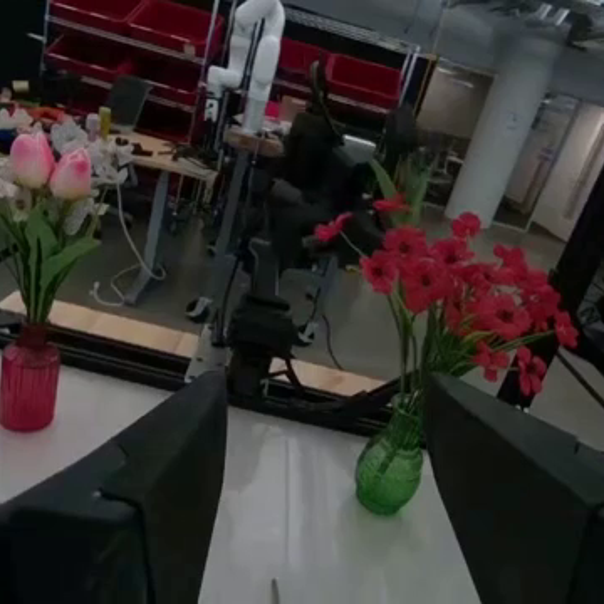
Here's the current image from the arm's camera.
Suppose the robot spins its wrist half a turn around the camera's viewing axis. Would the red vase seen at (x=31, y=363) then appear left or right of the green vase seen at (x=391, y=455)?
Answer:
Right
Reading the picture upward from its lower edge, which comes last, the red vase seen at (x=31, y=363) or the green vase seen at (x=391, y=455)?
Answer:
The red vase
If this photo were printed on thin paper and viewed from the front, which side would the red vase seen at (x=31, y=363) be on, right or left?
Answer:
Left
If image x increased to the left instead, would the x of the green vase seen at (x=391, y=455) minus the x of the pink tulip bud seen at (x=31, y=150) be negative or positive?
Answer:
Negative
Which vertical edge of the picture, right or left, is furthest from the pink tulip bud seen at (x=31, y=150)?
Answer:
Right
